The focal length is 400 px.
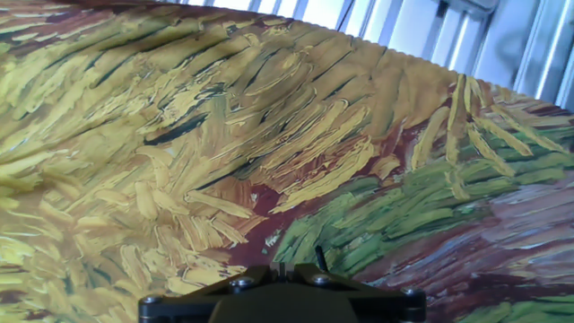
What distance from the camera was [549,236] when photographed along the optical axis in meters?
0.34

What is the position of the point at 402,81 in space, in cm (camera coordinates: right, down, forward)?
(9.9, -6.7, 35.5)

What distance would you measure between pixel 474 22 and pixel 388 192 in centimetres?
16.8

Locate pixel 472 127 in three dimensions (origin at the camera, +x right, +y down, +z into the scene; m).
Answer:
(0.158, -0.026, 0.352)

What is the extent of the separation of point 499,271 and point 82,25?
417mm

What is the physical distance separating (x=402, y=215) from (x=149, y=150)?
225 millimetres

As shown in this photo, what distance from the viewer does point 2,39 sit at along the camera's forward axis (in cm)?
35.4

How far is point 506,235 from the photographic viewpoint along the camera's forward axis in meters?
0.35

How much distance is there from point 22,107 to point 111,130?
80 millimetres

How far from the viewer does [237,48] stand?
353 millimetres

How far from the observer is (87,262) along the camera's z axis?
1.139 ft

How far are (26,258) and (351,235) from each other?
0.28 m

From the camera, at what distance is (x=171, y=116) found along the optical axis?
1.153 ft

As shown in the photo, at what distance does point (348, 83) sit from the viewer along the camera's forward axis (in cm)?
35.5

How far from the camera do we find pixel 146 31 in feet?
1.17

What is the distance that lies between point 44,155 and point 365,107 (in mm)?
278

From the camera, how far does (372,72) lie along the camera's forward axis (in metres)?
0.35

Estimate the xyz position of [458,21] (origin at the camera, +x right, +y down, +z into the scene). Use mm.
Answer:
(149, -120, 359)
